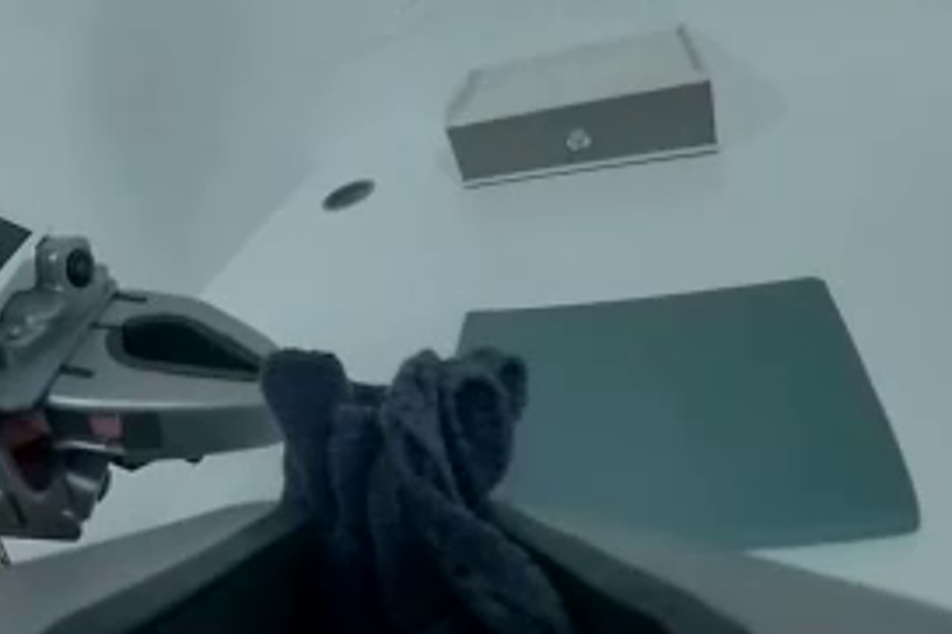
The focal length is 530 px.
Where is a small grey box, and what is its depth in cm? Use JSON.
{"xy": [631, 99], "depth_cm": 40.6}
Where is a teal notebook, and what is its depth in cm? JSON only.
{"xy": [719, 418], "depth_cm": 20.5}
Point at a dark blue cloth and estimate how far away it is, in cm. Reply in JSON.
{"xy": [407, 586], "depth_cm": 9.0}
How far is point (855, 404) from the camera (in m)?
0.178
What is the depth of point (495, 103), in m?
0.483
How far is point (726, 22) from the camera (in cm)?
44.2
